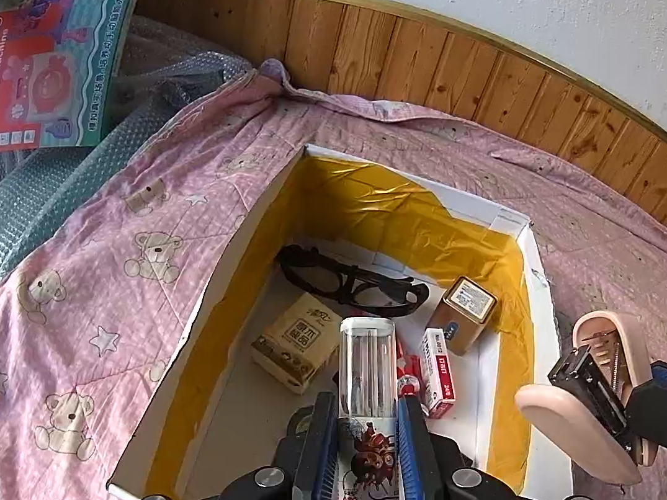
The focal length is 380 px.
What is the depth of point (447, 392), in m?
0.289
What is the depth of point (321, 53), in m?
0.574
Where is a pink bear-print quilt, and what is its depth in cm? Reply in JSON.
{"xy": [57, 332], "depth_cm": 25.8}
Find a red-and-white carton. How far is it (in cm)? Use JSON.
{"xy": [440, 373], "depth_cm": 30.0}
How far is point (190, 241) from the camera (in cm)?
35.7
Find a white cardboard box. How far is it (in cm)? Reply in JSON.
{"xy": [547, 320], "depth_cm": 25.2}
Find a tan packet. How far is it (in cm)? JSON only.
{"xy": [296, 348], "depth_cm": 29.8}
